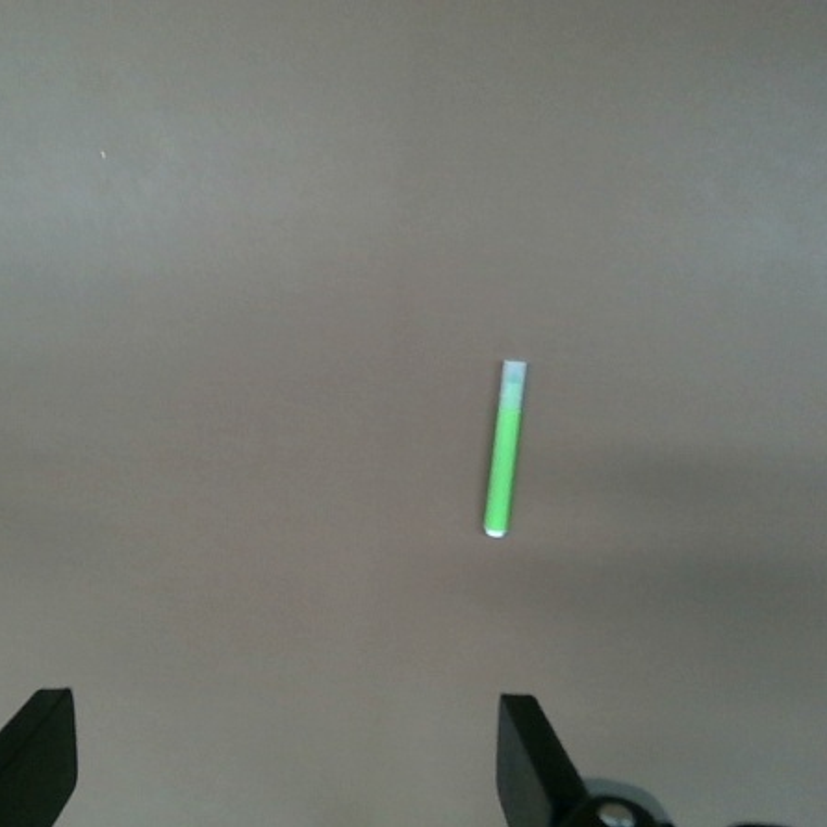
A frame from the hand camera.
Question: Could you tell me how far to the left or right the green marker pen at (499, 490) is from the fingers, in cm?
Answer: Close to 13.1 cm right.

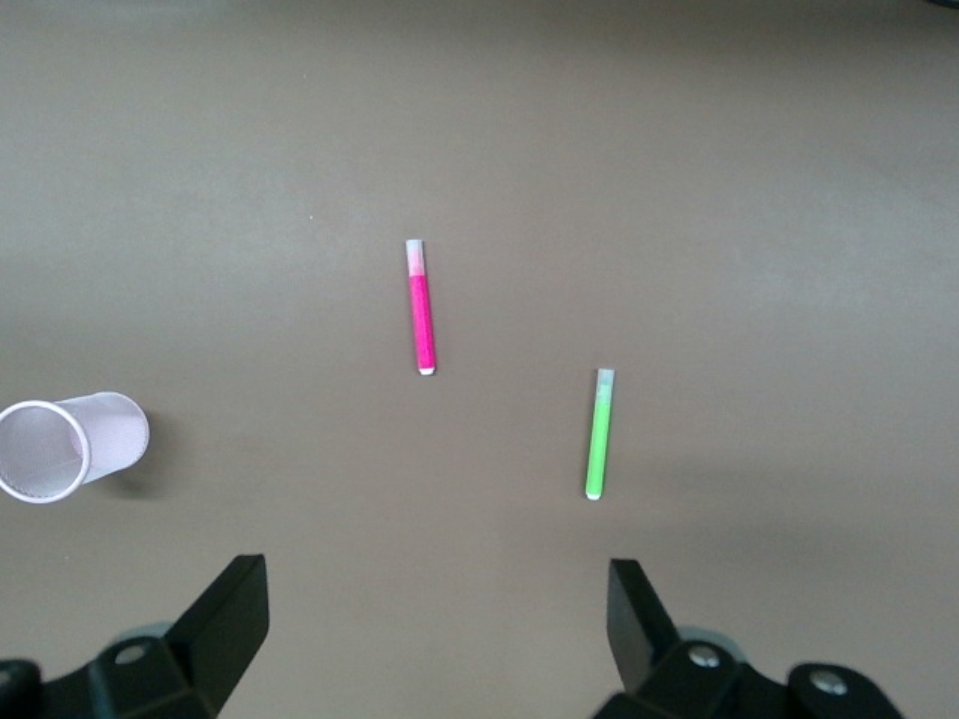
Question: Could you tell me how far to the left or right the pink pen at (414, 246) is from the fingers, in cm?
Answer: Close to 5.2 cm left.

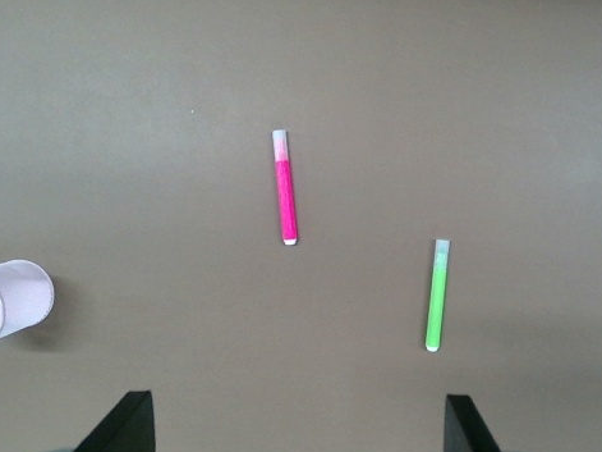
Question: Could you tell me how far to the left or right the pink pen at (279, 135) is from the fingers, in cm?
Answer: Close to 5.3 cm left.

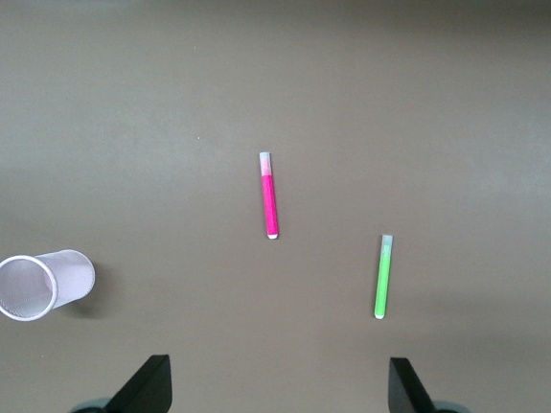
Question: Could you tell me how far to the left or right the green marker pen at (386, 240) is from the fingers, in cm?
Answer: Close to 13.5 cm right.

